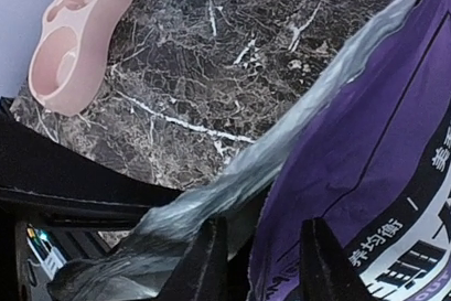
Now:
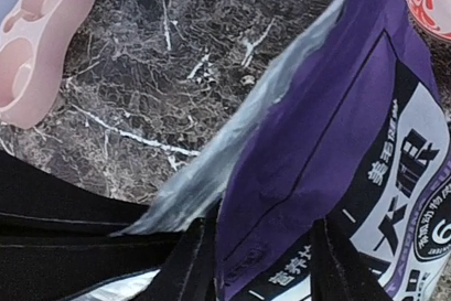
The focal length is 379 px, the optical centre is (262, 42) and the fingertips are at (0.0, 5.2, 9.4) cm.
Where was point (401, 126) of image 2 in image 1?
out of view
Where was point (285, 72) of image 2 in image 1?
[360, 51]
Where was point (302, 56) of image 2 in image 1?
[379, 36]
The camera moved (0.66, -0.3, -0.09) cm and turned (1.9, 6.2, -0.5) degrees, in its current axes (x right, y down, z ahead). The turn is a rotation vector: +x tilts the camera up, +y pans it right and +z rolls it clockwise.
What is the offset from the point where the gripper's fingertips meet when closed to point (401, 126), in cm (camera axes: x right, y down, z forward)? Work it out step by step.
Same point in image 1: out of view, so can't triangulate
Estimated depth ≈ 12.6 cm
Right of the camera ≈ 4.9 cm
Down from the camera ≈ 3.0 cm
Offset = (right, down, depth) - fingertips = (4.9, 3.0, 12.6) - (0.0, 5.2, 9.4) = (4.9, -2.2, 3.2) cm
Between the fingers? no
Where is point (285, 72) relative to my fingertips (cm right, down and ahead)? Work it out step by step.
Same point in image 1: (360, 51)
Lens distortion: too large to triangulate
Estimated depth ≈ 8.7 cm
Right of the camera = (x - centre x) × depth / focal length = (285 - 262) × 8.7 / 379 = 0.5 cm
Down from the camera = (y - centre y) × depth / focal length = (72 - 42) × 8.7 / 379 = 0.7 cm
Offset = (right, down, depth) - fingertips = (0.5, 0.7, 8.7) - (0.0, 5.2, 9.4) = (0.5, -4.5, -0.7) cm
Between the fingers? no
